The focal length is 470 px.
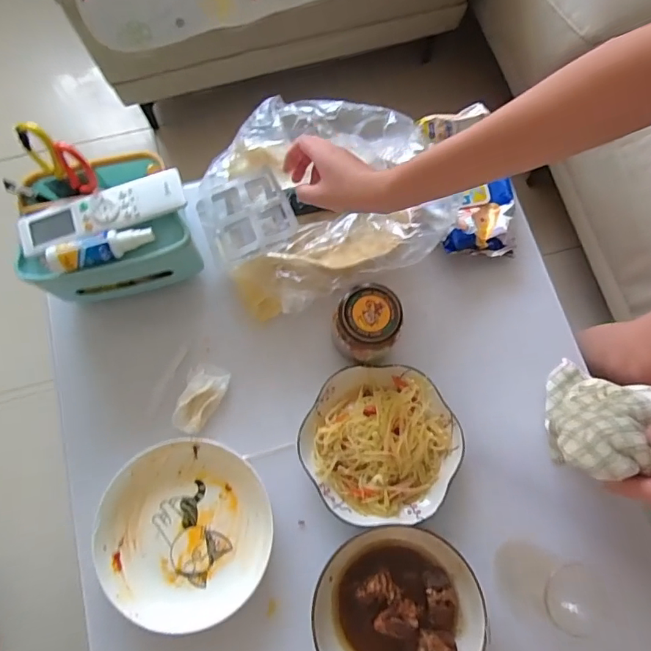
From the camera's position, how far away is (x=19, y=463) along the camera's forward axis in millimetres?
1152

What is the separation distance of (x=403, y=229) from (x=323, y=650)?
1.641 ft

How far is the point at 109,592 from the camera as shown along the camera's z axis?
0.532 meters

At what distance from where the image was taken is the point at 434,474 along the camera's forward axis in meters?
0.579

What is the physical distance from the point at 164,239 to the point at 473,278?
0.417m

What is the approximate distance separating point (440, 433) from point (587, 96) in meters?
0.395

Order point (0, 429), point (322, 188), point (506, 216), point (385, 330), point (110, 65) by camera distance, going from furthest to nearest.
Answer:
point (0, 429) > point (110, 65) > point (506, 216) > point (385, 330) > point (322, 188)

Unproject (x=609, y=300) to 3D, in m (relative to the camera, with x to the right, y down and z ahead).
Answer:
(0.619, -0.054, 1.024)

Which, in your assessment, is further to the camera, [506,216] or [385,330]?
[506,216]

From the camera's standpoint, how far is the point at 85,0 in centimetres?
81.8

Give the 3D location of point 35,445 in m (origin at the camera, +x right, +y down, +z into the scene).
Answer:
(-0.735, 0.304, 1.192)

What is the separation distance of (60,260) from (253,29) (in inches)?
27.70

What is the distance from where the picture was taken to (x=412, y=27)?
1111 mm

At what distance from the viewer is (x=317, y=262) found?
23.06 inches

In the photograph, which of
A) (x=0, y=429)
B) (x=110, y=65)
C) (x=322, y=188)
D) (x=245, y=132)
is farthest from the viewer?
(x=0, y=429)

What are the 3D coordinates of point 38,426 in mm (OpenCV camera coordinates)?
(-746, 263, 1223)

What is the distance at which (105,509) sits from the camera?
1.821ft

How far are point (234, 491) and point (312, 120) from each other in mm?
488

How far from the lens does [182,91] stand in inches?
42.38

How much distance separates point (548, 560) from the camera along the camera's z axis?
1.816 feet

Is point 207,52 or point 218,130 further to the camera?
point 218,130

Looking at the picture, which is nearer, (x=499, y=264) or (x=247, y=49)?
(x=499, y=264)

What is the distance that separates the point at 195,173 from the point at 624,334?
3.849 ft
